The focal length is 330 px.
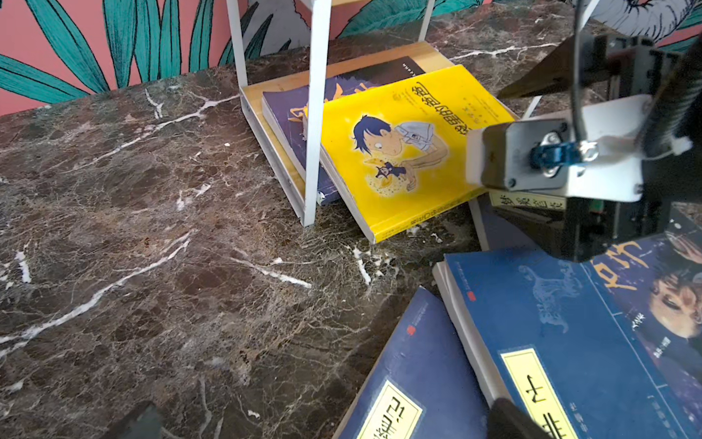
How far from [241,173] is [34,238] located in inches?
8.40

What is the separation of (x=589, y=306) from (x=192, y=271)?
13.24 inches

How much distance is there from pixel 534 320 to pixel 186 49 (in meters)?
0.53

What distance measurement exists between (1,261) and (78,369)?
0.14 metres

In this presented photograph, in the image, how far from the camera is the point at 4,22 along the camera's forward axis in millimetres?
353

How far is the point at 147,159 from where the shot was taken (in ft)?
1.24

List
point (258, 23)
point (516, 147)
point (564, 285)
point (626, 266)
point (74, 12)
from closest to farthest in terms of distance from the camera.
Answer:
point (516, 147)
point (564, 285)
point (626, 266)
point (74, 12)
point (258, 23)

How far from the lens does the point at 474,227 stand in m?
0.37

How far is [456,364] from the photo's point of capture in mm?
257

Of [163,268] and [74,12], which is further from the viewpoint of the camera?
[74,12]

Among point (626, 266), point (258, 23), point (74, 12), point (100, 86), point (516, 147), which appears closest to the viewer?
point (516, 147)

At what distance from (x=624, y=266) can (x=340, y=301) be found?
9.82 inches

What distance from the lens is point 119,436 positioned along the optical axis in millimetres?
72

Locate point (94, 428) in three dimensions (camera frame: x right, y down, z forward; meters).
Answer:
(-0.187, 0.143, 0.224)

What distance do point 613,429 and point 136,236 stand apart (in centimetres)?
41.2

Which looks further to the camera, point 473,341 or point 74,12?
point 74,12

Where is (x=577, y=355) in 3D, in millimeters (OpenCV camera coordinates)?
(161, 91, 254)

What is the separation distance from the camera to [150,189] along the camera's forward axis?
35.4cm

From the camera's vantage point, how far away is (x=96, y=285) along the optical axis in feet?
0.94

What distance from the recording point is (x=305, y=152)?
33.8 centimetres

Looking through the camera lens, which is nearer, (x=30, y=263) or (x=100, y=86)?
(x=30, y=263)

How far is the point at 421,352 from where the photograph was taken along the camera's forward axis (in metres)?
0.26

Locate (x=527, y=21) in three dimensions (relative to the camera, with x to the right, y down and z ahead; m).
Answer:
(0.333, -0.352, 0.678)
